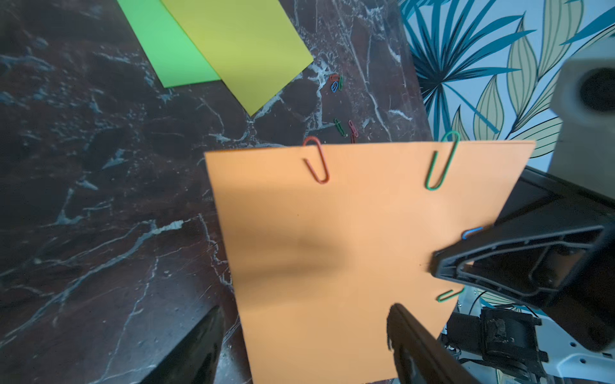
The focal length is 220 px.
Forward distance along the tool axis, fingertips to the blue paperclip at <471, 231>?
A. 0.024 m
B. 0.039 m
B.
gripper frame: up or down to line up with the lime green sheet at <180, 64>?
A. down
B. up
B.
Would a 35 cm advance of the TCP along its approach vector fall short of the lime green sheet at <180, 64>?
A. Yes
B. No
B.
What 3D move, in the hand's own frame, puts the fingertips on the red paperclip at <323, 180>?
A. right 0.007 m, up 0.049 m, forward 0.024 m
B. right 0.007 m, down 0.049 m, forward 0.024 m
A.
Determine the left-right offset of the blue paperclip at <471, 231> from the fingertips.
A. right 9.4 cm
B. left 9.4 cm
A.
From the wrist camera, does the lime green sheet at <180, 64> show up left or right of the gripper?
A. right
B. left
B.
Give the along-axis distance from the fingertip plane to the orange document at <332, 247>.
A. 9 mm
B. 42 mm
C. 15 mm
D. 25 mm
D.
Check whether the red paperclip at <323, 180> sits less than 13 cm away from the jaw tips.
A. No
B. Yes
B.
